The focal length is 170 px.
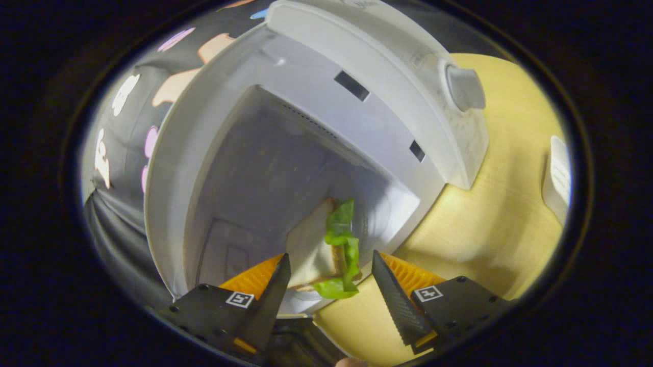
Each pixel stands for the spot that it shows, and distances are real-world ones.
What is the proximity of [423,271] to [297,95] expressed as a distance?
0.16 m

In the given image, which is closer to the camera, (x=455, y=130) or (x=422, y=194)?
(x=455, y=130)

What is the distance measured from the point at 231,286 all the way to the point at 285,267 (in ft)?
0.19

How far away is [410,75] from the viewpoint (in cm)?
6.1

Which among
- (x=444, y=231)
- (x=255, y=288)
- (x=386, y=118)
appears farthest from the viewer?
(x=444, y=231)

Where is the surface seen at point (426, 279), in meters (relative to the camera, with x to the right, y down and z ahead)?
(0.065, 0.069, 0.077)

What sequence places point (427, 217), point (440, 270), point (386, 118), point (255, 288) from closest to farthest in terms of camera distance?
point (255, 288) < point (386, 118) < point (440, 270) < point (427, 217)

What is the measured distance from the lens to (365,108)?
3.86 inches

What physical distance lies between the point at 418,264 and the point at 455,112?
182mm

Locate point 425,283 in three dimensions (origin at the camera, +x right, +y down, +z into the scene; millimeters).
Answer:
(61, 69, 72)

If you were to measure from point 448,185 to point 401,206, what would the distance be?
7.9 cm

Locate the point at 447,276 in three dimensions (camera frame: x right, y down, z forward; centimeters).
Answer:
(12.9, 10.9, 11.5)

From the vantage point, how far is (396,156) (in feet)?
0.41

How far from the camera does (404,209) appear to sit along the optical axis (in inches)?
6.33

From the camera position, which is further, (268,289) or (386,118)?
(386,118)

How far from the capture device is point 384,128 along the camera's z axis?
109 millimetres

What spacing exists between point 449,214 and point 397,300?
0.458 feet

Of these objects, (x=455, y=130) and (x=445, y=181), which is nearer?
(x=455, y=130)

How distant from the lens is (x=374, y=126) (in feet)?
0.35

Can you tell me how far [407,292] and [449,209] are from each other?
0.14 meters

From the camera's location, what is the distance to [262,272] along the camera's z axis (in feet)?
0.32

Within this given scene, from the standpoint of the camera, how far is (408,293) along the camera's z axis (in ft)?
0.22

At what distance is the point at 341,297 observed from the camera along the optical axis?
11.7 centimetres
